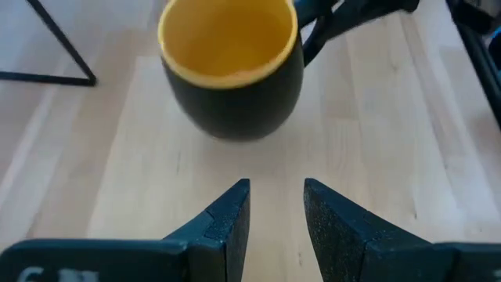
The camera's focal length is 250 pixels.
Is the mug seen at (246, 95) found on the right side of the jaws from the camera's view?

No.

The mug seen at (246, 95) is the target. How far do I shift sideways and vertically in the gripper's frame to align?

Left 0.014 m, then up 0.030 m.

